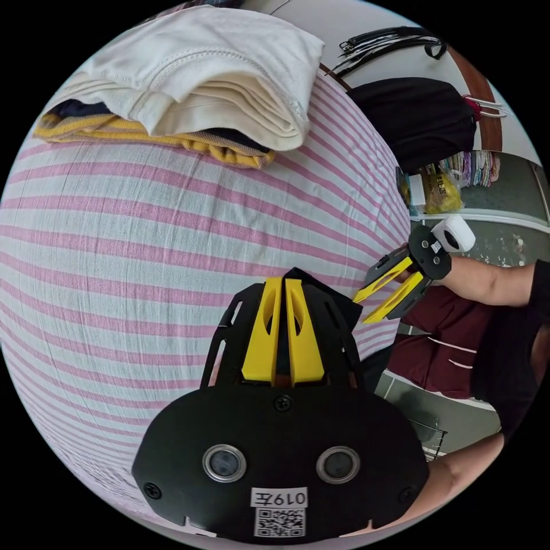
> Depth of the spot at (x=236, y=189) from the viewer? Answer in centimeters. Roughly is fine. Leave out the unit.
18
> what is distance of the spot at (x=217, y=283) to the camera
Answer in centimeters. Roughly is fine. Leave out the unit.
19
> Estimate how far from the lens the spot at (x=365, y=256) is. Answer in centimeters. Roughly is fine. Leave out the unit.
36
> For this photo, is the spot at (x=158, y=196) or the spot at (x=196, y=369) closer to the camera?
spot at (x=158, y=196)
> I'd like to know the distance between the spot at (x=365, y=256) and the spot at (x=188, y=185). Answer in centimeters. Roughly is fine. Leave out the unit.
38
